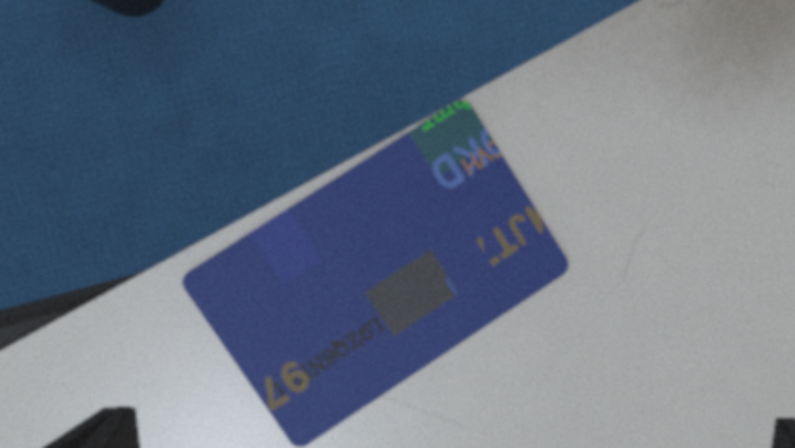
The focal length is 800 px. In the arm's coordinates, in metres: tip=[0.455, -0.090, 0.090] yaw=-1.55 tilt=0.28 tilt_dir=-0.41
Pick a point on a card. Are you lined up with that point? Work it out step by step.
Card: at (376, 274)
Going straight down, the gripper lands at: (413, 291)
Gap right in the picture ≈ -0.010 m
Gap up in the picture ≈ 0.004 m
Picture right, in the arm's axes = (cos(yaw), sin(yaw)) = (cos(-1.55), sin(-1.55)) = (0.021, -1.000)
Picture up, in the arm's axes = (-sin(yaw), cos(yaw)) = (1.000, 0.021)
Move = gap right × picture right + gap up × picture up = -0.010 × (0.021, -1.000) + 0.004 × (1.000, 0.021) = (0.004, 0.010) m
Target = tip + move = (0.455, -0.090) + (0.004, 0.010) = (0.459, -0.080) m
Distance to move = √(0.004² + 0.010²) = 0.011 m
Lined up (within 0.02 m)? 0.011 < 0.02, so yes
